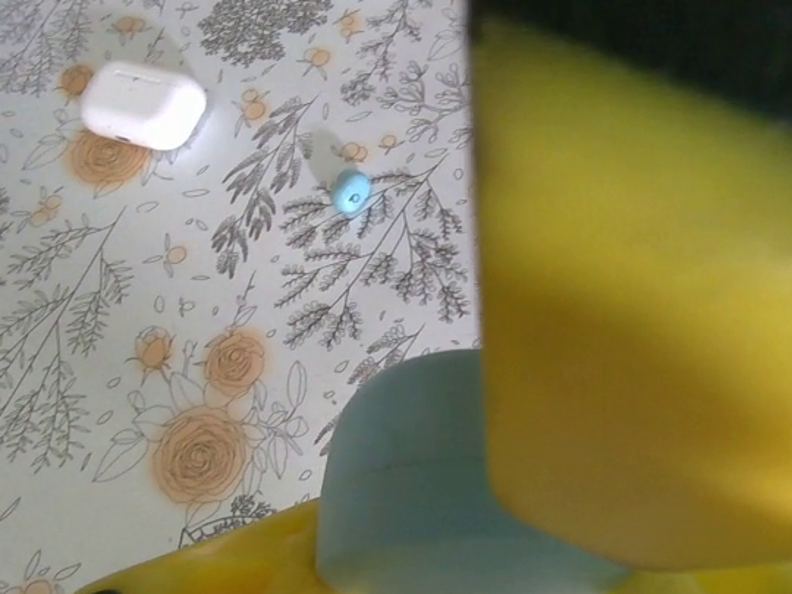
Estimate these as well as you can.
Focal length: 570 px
### Not the length, the width: how wide is the white case at (144, 104)? Reply in plain English.
The breadth of the white case at (144, 104) is about 58 mm.

### Which is further into the scene, the white case at (144, 104) or the light-blue charging case at (434, 492)? Reply in plain English.
For the white case at (144, 104) versus the light-blue charging case at (434, 492), the deeper object is the white case.

